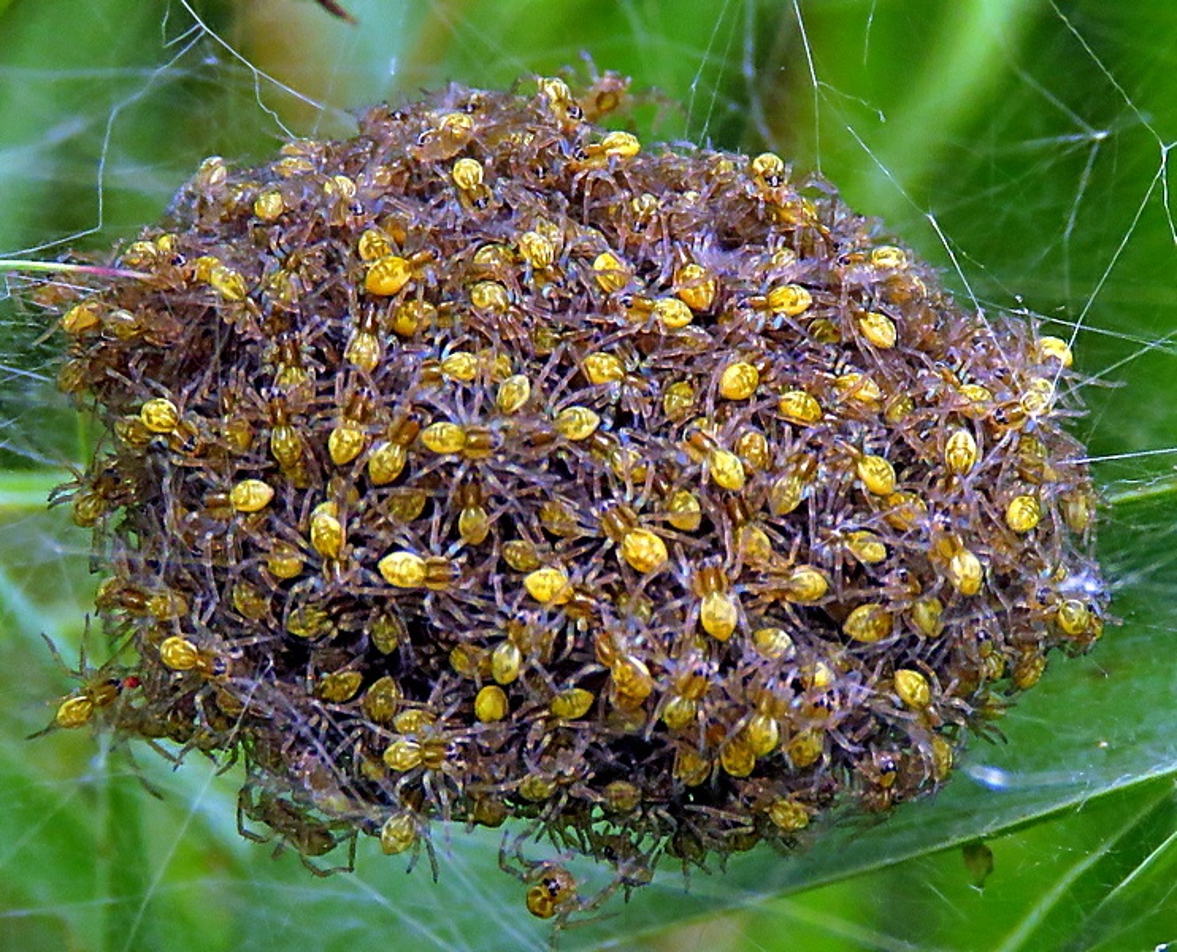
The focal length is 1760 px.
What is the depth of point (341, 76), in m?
0.055
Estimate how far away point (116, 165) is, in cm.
5.5
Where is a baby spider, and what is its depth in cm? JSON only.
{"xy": [294, 829], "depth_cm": 4.4}
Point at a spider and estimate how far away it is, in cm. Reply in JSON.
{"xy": [551, 889], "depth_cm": 4.4}
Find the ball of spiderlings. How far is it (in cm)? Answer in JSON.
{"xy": [568, 489], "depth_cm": 3.9}
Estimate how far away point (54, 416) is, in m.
0.052
